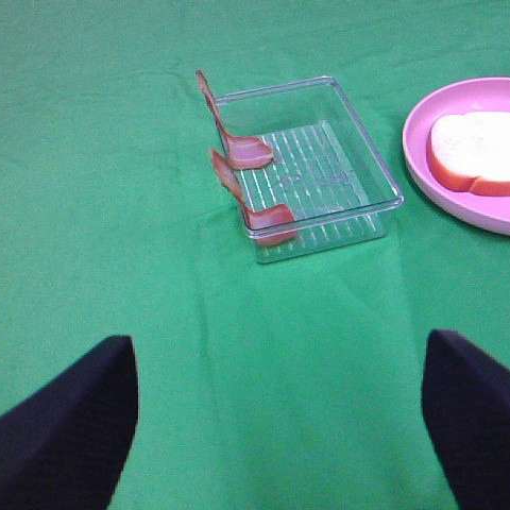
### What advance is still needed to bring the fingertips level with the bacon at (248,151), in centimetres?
43.4

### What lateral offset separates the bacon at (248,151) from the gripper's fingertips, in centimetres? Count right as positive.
-2.4

